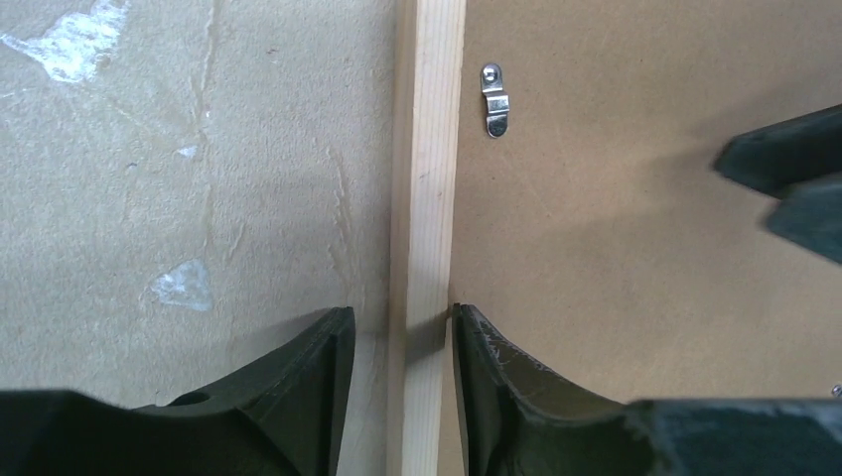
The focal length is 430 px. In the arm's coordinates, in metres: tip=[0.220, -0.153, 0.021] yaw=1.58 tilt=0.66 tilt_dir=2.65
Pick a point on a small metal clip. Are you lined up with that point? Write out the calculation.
Small metal clip: at (492, 74)
Going straight down, the gripper lands at: (405, 314)
Error right in the picture ≈ 0.035 m
Error up in the picture ≈ 0.081 m
Picture right, in the arm's axes = (cos(yaw), sin(yaw)) = (cos(1.58), sin(1.58)) = (-0.009, 1.000)
Picture up, in the arm's axes = (-sin(yaw), cos(yaw)) = (-1.000, -0.009)
Move = error right × picture right + error up × picture up = 0.035 × (-0.009, 1.000) + 0.081 × (-1.000, -0.009) = (-0.081, 0.034) m
Target = tip + move = (0.220, -0.153) + (-0.081, 0.034) = (0.139, -0.119) m
Length of the move = √((-0.081)² + 0.034²) = 0.088 m
Lined up (within 0.02 m)? 0.088 ≥ 0.02, so no
